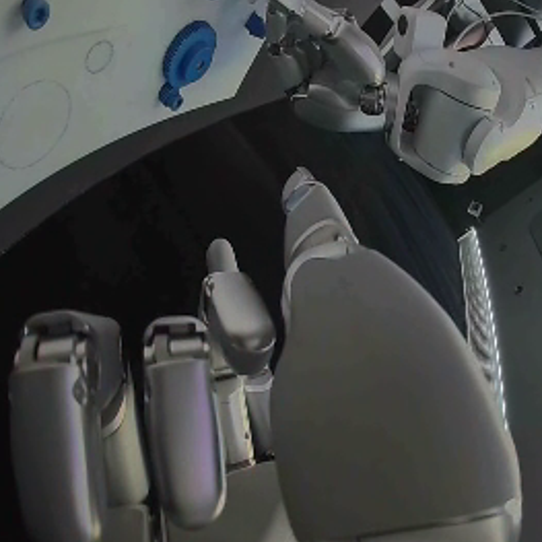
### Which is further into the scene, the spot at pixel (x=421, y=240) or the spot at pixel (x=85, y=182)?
the spot at pixel (x=421, y=240)

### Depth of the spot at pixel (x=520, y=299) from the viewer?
1442 mm

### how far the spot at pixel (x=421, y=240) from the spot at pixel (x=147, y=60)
1913 mm

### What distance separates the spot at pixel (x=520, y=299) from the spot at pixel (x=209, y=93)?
2152 mm

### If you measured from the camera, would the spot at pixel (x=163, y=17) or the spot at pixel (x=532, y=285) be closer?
the spot at pixel (x=163, y=17)

